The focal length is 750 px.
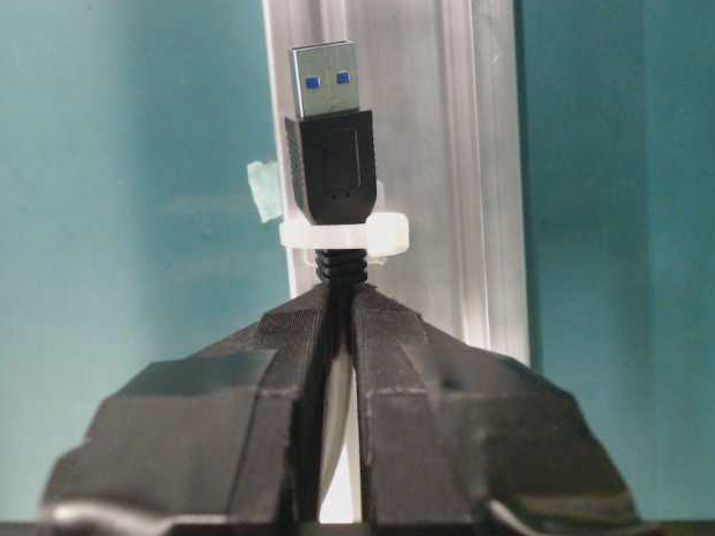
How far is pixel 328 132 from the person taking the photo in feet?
0.49

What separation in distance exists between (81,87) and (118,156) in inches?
0.81

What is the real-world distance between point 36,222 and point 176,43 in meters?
0.06

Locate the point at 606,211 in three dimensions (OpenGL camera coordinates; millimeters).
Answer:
(70, 16, -214)

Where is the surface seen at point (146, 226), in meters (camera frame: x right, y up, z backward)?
(-0.059, 0.012, -0.210)

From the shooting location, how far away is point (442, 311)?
19.5 centimetres

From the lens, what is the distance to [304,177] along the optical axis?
0.15 metres

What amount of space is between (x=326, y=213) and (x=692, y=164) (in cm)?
11.7

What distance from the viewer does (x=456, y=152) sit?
0.608 feet

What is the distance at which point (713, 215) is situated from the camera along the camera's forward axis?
0.706 ft

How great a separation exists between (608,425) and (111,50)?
17.7 centimetres

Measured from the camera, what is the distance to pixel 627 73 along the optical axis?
208mm

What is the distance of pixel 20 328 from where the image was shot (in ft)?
0.70

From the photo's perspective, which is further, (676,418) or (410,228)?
(676,418)

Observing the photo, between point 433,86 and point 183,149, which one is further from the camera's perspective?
point 183,149

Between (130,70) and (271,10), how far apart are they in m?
0.05

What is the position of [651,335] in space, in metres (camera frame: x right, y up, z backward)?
(0.086, -0.020, -0.220)

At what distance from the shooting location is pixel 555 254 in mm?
215

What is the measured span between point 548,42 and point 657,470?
13.0cm

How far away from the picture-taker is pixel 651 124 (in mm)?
210
